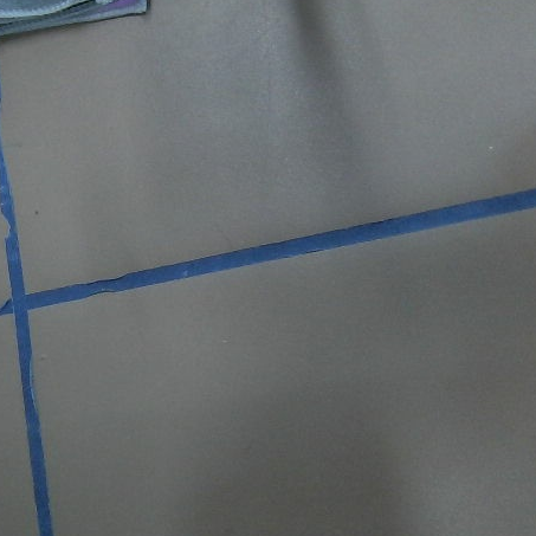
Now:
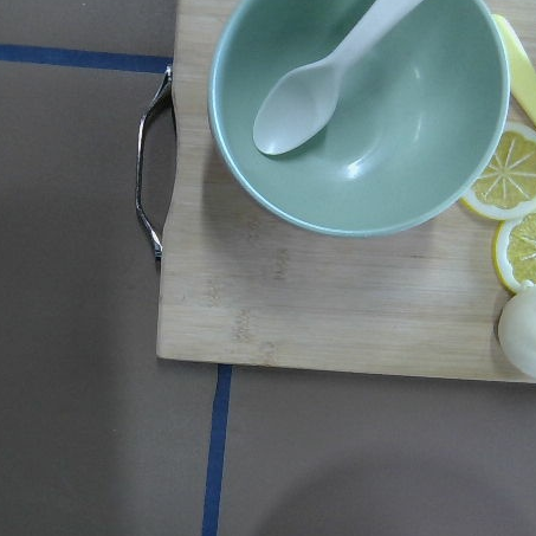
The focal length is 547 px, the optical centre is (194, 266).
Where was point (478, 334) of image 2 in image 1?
out of view
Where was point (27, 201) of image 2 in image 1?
[491, 376]
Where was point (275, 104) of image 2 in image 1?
out of view
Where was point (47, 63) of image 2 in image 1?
[468, 220]
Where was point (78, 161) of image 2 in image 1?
out of view
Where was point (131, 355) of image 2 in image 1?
out of view
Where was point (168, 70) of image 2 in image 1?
out of view
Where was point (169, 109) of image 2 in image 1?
out of view
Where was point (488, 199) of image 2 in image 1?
out of view
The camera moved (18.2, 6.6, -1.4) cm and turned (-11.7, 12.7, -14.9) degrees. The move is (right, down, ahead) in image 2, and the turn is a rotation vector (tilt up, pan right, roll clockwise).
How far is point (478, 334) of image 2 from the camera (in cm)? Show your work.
In image 1: out of view, so can't triangulate
Depth by eye: about 33.0 cm
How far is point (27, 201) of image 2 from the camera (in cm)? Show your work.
In image 1: (491, 376)
Lens distortion: small
Without the rotation = (491, 376) rotated by (11.7, -12.7, 14.9) degrees = (324, 309)
Shift in x = 324 - 27 = 297 px
Pixels from centre = 324 - 194 = 130 px
Depth = (focal length * move right - pixels from centre * move ahead) / shift = (547 * 18.2 - 130 * (-1.4)) / 297 = (9955.4 - (-182)) / 297 = 10137.4 / 297 = 34.1 cm
